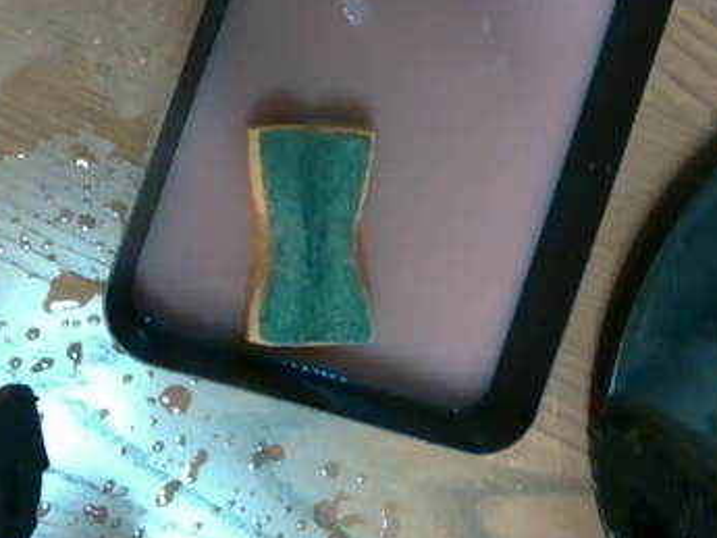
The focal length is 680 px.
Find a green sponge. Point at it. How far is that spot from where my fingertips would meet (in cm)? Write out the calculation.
Where the fingertips would meet: pixel (312, 424), depth ~ 9.5 cm
Green sponge: pixel (306, 156), depth ~ 27.9 cm
Ahead = object depth - fingertip depth = 27.9 - 9.5 = 18.4 cm
Right of the fingertips ~ -0.4 cm
Down from the fingertips ~ -4.6 cm
Distance = sqrt(ahead**2 + right**2 + down**2) = sqrt(18.4**2 + (-0.4)**2 + (-4.6)**2) = 19.0 cm
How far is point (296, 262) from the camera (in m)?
0.279
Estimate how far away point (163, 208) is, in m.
0.292
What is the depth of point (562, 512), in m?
0.340
